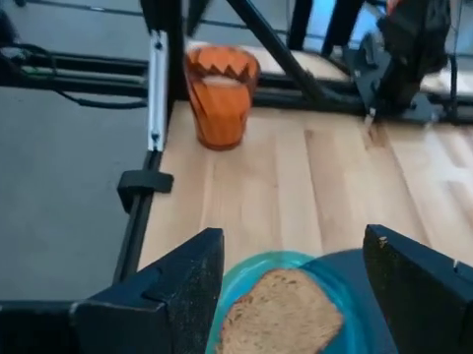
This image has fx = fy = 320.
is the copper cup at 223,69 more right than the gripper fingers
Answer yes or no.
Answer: no
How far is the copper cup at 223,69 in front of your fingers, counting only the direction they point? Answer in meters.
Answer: Something like 0.33 m.
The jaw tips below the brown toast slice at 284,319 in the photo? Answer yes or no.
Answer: No.
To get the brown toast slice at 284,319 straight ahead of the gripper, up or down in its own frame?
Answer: You'd move down.
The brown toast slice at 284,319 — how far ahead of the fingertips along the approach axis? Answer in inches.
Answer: About 5 in.
